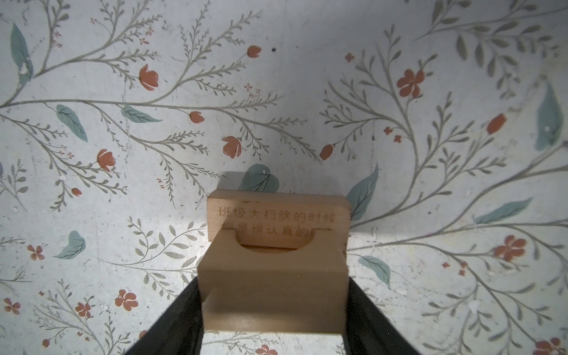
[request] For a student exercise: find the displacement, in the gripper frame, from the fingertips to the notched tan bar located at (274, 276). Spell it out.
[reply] zero centimetres right, two centimetres up, one centimetre back
